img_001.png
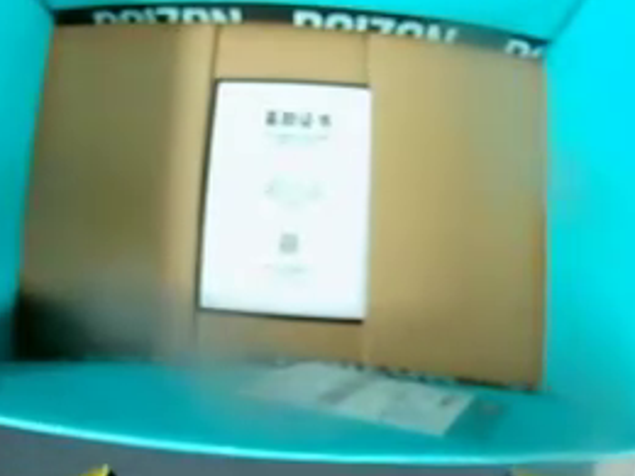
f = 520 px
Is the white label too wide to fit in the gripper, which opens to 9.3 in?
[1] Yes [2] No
2
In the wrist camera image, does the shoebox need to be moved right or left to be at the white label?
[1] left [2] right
2
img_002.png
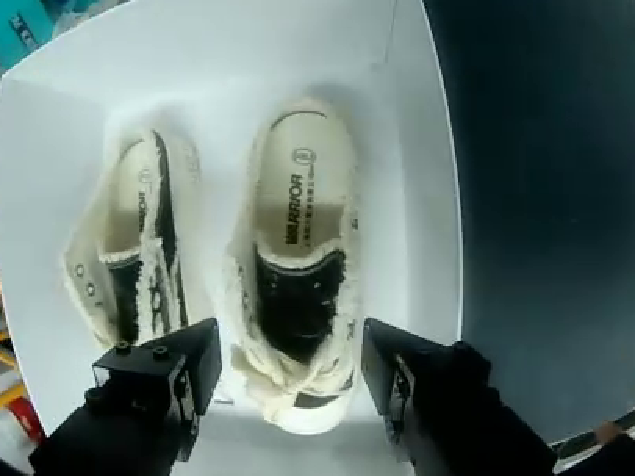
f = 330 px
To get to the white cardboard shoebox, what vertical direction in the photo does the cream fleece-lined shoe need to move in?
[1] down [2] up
2
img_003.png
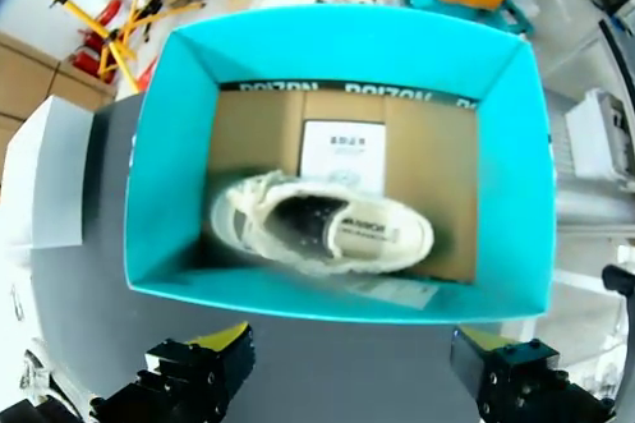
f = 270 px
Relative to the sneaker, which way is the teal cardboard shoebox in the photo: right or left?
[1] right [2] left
1
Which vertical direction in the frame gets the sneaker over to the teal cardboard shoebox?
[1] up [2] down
1
